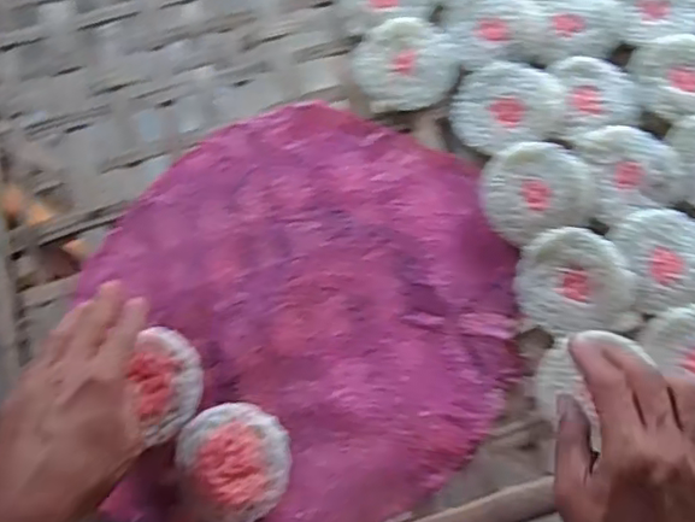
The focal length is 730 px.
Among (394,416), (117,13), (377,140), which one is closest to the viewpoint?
(394,416)

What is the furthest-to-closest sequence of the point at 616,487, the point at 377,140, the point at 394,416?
the point at 377,140, the point at 394,416, the point at 616,487

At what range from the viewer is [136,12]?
0.641 metres

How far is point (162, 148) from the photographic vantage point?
0.594 metres

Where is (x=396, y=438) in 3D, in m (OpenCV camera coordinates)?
(0.034, 0.121, 0.500)

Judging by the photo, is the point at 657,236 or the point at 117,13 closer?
the point at 657,236

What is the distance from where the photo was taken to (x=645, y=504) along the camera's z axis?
373 millimetres

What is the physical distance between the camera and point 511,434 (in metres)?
0.494

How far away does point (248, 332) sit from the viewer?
53.6cm

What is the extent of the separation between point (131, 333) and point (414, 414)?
19.7 cm

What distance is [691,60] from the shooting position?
547 mm

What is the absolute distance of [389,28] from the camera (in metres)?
0.589

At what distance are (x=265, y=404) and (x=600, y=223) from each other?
10.80 inches

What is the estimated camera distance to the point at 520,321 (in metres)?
0.512

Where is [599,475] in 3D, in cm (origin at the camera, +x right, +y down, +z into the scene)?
(13.6, 11.6, 38.9)

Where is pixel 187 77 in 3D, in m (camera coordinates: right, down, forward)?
(-0.134, -0.153, 0.611)

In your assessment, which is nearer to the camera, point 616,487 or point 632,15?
point 616,487

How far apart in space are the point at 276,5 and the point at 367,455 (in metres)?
0.382

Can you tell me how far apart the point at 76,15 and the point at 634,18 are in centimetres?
47.2

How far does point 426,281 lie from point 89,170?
289 mm

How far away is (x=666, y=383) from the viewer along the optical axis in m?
0.409

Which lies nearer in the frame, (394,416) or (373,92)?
(394,416)

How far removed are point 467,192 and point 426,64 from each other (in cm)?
11.4
